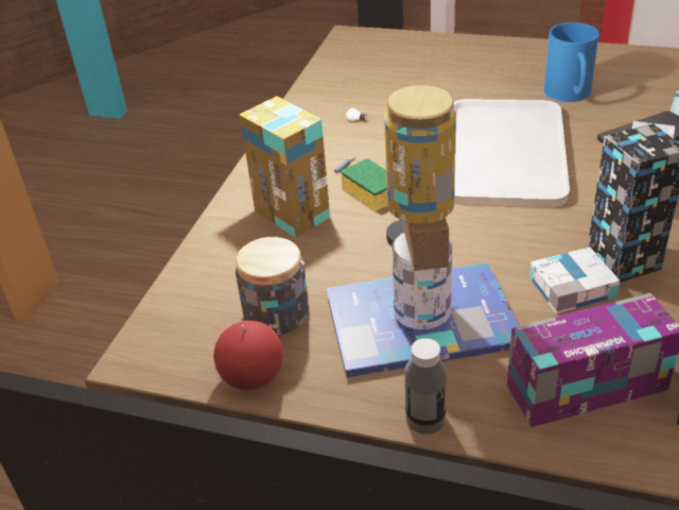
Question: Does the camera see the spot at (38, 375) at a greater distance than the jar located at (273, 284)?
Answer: yes

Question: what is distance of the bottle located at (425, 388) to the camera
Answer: around 35.4 in

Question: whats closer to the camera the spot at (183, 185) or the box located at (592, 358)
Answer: the box located at (592, 358)

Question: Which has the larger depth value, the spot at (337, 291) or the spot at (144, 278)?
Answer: the spot at (144, 278)

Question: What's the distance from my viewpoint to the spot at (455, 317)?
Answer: around 42.3 in

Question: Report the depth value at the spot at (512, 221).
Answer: around 48.9 in

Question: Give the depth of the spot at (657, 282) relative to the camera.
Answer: around 44.0 in

